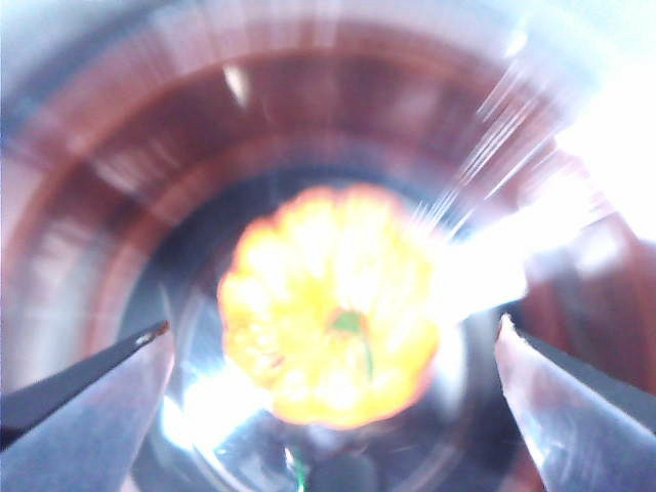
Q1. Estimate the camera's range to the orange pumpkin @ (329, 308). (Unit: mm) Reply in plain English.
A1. I'd estimate 148 mm.

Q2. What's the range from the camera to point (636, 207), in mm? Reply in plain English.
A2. I'd estimate 156 mm.

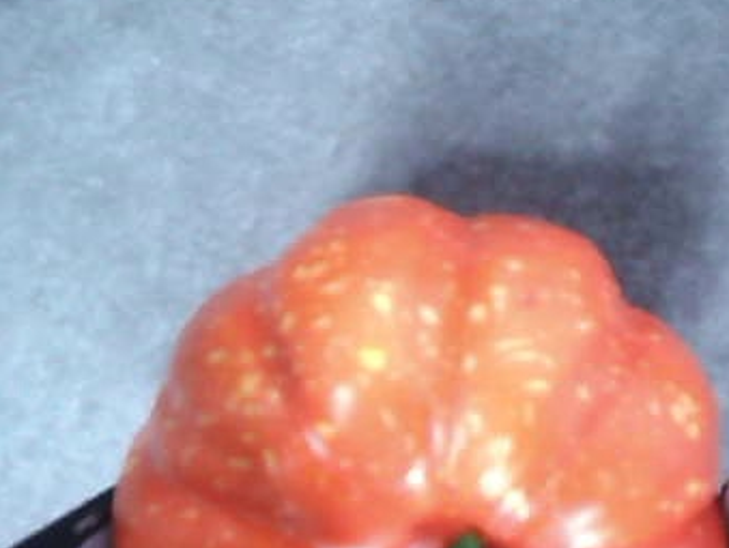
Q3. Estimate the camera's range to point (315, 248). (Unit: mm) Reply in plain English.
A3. I'd estimate 109 mm.

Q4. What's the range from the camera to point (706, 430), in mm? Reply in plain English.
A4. I'd estimate 105 mm.

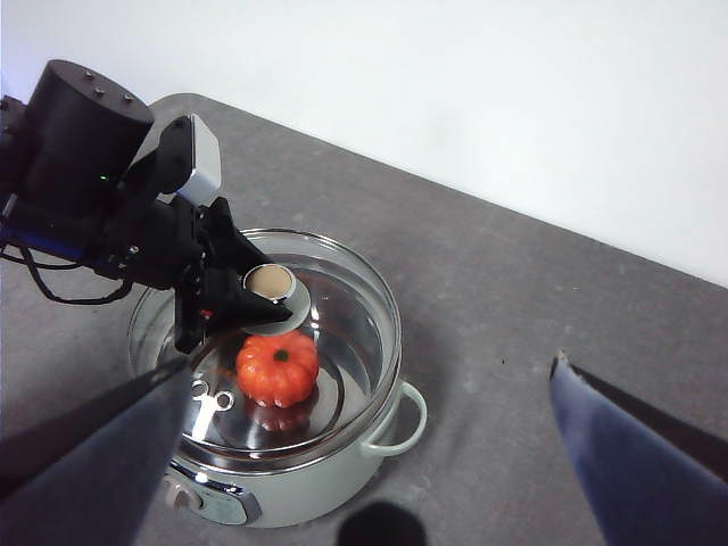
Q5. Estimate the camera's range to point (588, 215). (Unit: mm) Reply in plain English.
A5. I'd estimate 787 mm.

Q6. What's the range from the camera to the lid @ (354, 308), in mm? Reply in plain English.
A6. I'd estimate 532 mm.

